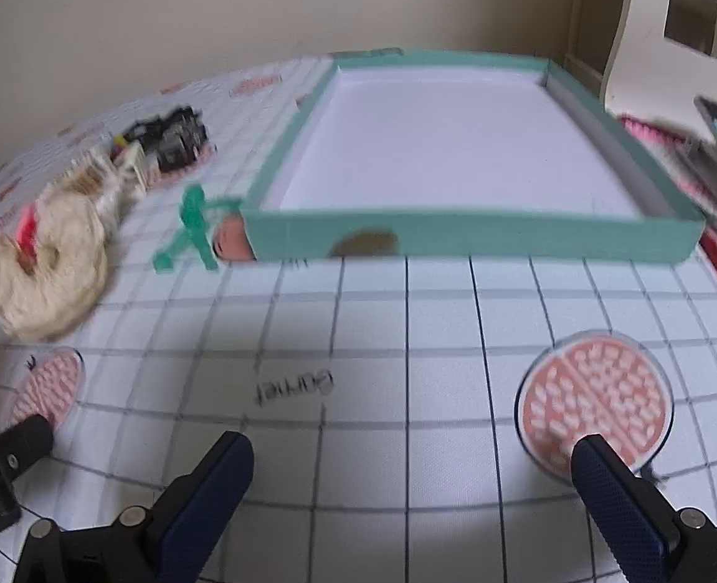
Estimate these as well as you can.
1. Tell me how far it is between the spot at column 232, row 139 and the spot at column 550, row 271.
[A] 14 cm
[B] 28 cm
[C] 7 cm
B
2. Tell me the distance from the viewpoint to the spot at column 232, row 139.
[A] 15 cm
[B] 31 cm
B
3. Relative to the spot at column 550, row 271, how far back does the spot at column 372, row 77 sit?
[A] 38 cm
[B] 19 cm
B
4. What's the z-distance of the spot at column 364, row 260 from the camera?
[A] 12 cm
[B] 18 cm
B
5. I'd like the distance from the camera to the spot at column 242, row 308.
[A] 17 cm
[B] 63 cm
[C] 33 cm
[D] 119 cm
A
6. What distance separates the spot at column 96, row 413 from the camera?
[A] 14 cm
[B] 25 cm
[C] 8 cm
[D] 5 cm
A
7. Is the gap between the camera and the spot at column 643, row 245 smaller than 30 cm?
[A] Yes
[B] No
A
